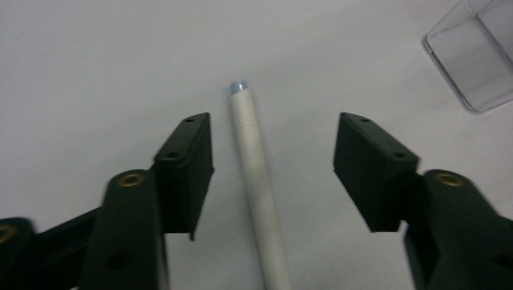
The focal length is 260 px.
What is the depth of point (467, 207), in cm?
6.3
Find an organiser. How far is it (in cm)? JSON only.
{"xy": [477, 59], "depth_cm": 17.0}
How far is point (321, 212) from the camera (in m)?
0.15
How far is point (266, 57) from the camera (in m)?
0.17
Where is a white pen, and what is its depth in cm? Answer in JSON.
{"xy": [257, 181], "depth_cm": 14.1}
